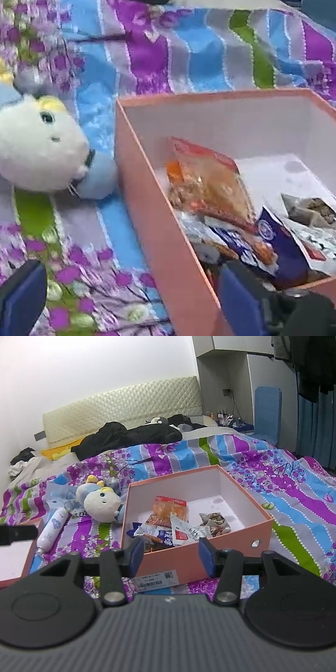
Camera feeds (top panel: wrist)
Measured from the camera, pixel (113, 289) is 48.4cm away.
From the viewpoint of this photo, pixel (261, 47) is 93.2cm away.
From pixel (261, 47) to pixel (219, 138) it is 35.0cm.
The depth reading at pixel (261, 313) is 10.6cm.
